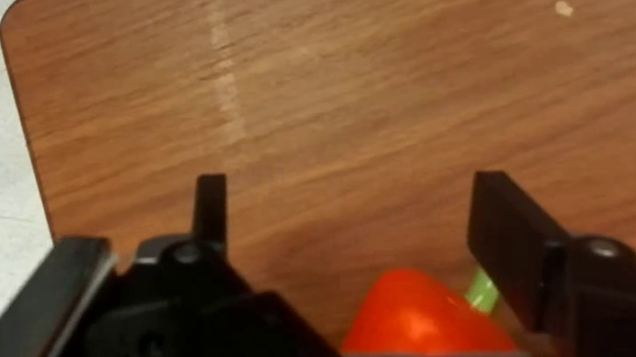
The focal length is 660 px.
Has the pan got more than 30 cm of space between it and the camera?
I can't spot any pan.
How far back from the lens is the pepper? Reply in plain English.
The camera is 17.8 cm from the pepper.
How far would I have to move to get from the spot at pixel (620,133) to the spot at pixel (42,225) in a straight line? Reply in plain English.
93.1 cm
